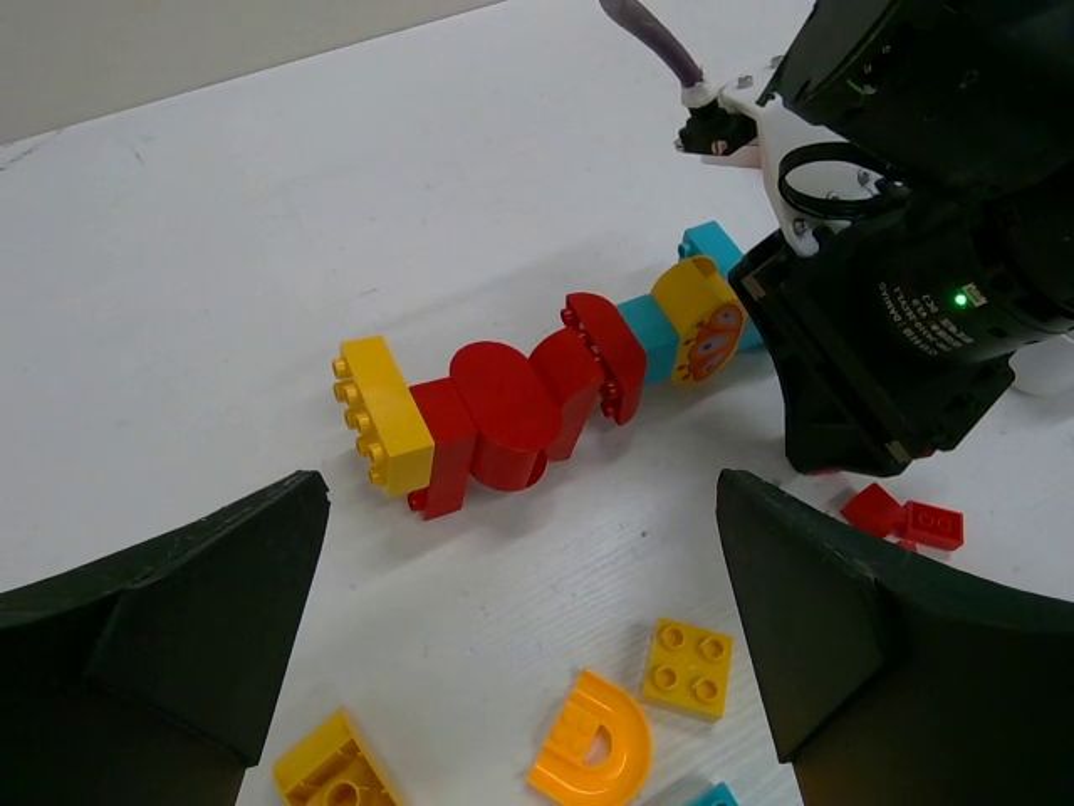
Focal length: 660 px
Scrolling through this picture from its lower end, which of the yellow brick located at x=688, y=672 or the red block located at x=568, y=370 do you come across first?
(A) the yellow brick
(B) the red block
A
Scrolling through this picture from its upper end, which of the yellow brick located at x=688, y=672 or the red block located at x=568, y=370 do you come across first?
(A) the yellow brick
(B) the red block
B
